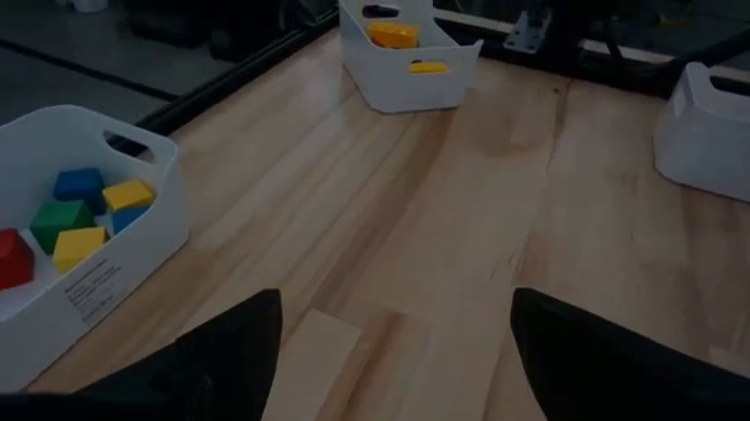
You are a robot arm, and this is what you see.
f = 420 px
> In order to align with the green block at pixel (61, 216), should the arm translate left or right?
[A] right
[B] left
[B]
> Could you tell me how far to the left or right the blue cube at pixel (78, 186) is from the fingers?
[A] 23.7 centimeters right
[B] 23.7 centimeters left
[B]
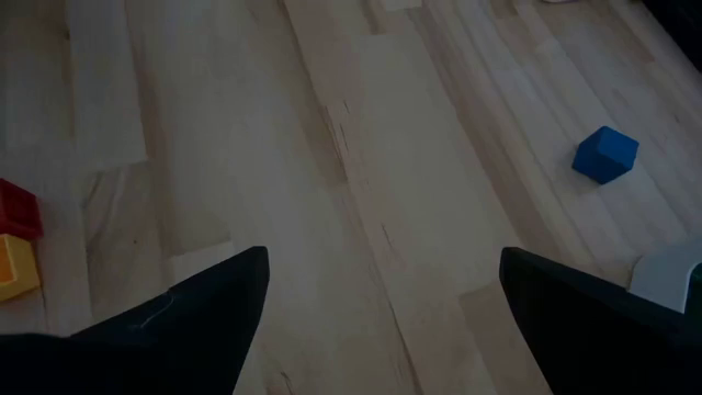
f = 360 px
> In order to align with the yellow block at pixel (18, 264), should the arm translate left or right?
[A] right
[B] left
[B]
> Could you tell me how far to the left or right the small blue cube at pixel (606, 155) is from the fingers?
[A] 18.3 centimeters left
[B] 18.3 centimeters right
[B]
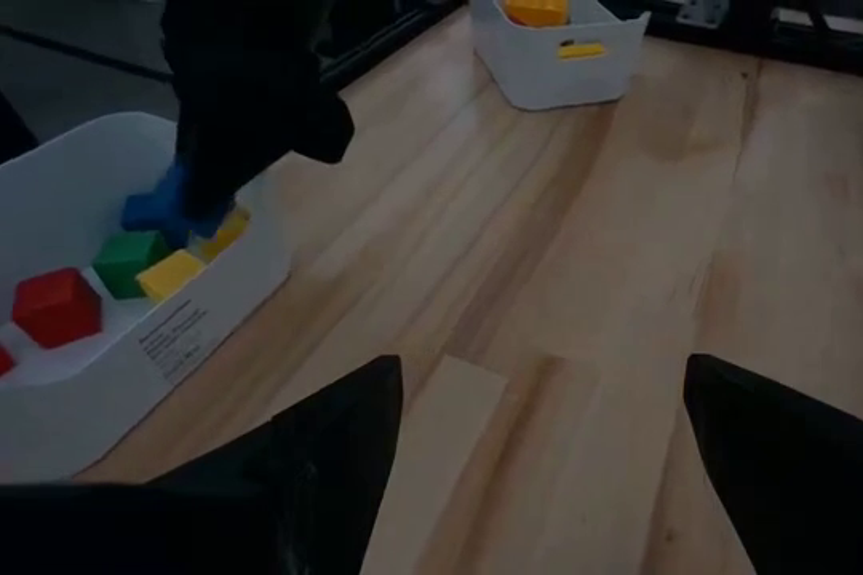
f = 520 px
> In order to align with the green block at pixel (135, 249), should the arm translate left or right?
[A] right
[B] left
[B]
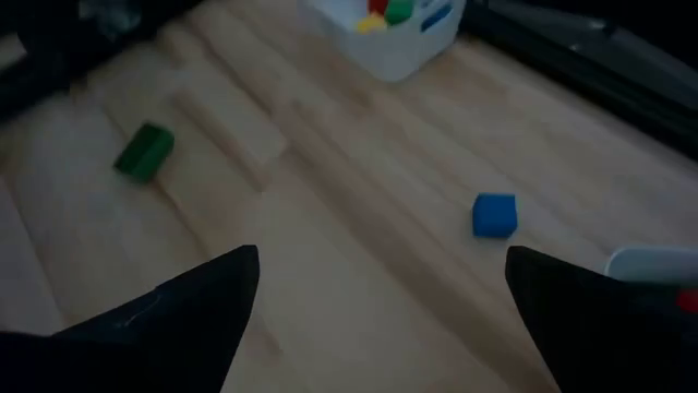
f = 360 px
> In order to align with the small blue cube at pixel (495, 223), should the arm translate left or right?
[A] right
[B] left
[A]
